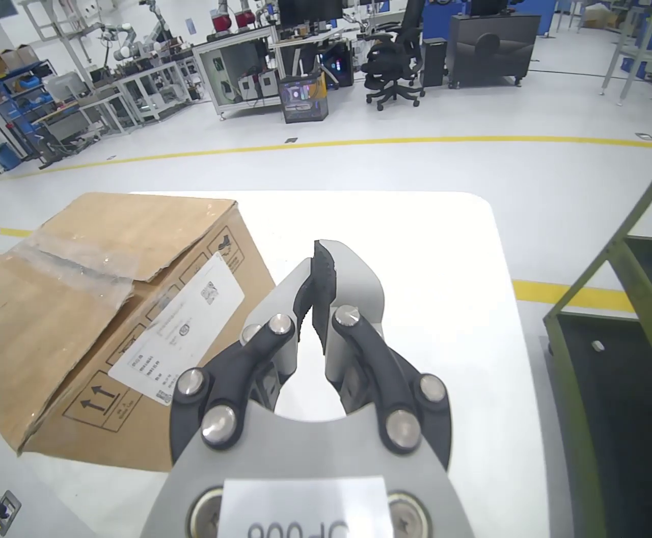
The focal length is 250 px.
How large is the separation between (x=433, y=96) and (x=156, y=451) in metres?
3.367

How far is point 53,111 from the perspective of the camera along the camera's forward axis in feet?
11.565

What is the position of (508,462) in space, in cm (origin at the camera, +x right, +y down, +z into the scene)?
(17.0, 17.4, 19.4)

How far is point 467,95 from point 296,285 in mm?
3301

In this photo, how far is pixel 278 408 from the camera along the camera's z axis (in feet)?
0.866

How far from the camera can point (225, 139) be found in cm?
268.9

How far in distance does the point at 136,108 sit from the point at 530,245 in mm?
5482

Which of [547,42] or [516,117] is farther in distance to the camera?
[547,42]

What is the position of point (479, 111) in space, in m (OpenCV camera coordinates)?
(1.508, -1.381, 2.085)

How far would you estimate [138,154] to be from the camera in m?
2.956

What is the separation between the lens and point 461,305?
0.299 meters

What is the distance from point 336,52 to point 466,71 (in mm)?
1642

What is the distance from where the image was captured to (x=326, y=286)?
11.1 centimetres

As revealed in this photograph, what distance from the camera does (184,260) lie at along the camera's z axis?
0.684ft

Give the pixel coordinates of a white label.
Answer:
(179, 332)

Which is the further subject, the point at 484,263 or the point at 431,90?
the point at 431,90

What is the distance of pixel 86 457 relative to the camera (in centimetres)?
15.4

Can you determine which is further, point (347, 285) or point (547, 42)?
point (547, 42)
